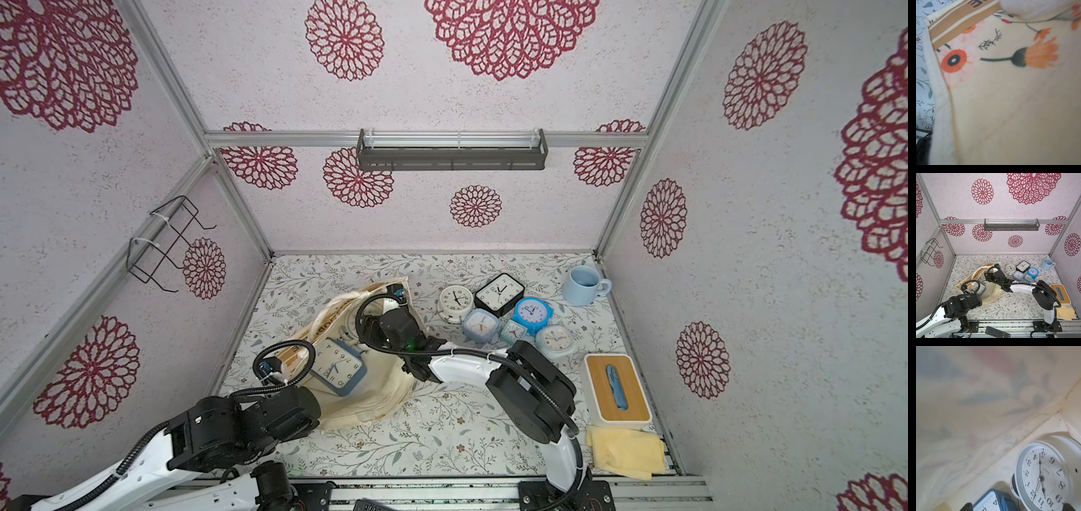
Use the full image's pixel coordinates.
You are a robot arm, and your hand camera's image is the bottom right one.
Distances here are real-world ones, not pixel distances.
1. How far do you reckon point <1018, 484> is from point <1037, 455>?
about 5.4cm
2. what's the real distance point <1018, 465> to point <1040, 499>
about 5.8cm
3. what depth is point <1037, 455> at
about 18.3cm
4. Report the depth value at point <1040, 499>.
about 17.0cm
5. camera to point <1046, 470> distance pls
about 17.1cm
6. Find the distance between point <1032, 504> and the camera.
about 17.8cm
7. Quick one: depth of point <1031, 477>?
about 18.8cm
